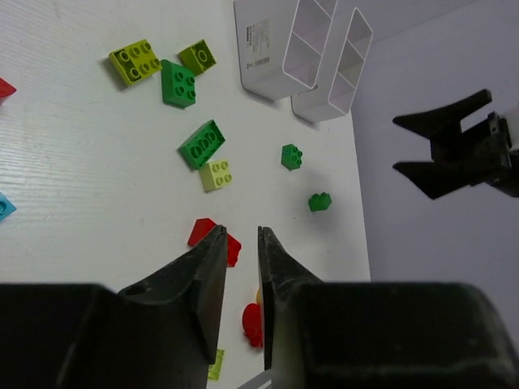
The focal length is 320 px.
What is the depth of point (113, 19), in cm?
31.0
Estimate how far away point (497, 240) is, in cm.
69.9
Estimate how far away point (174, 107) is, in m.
0.36
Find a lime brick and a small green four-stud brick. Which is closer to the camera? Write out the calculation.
Lime brick: at (134, 61), depth: about 30.1 cm
Small green four-stud brick: at (290, 154), depth: about 52.3 cm
Comparison: 30.1 < 52.3
Answer: lime brick
